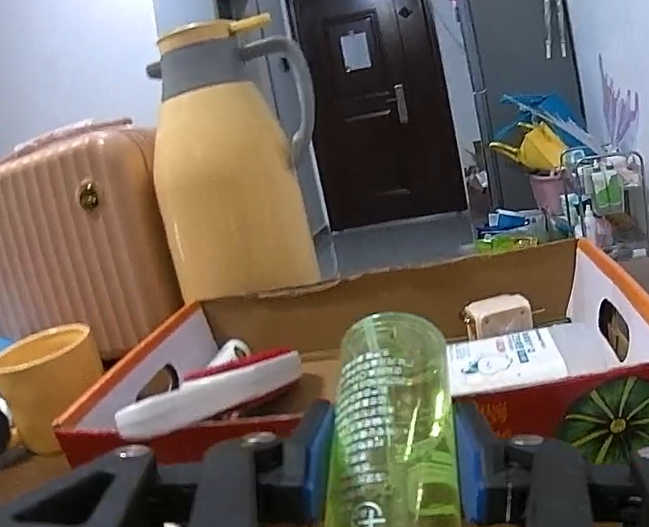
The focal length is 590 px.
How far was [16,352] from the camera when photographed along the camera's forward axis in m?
0.47

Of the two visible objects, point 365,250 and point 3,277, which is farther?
point 365,250

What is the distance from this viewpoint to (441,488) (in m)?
0.11

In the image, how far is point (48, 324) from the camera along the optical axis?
59.6 centimetres

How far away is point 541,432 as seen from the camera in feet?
0.79

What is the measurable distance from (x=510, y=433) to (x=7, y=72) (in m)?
3.55

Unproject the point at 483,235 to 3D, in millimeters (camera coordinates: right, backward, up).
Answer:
(816, -2953, 148)

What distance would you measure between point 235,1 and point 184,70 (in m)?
3.94

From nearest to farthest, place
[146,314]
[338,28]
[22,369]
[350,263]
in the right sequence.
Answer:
[22,369] → [146,314] → [350,263] → [338,28]

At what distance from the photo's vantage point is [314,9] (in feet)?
15.17

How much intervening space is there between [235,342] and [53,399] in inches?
6.53

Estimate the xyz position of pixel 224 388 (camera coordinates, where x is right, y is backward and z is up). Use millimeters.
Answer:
(-56, -315, -68)

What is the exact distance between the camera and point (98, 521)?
69 millimetres

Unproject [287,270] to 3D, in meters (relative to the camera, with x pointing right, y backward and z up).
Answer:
(-0.035, -0.551, -0.007)

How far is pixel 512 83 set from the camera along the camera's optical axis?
9.259 feet

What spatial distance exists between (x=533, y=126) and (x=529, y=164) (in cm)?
18.0

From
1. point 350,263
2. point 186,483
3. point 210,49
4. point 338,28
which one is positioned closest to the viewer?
point 186,483

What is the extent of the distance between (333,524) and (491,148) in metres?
2.94

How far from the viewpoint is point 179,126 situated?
526 millimetres

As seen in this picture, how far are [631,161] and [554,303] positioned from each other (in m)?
1.64

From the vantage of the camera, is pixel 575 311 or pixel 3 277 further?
pixel 3 277

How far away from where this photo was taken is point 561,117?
7.967 ft

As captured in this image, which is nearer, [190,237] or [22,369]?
[22,369]
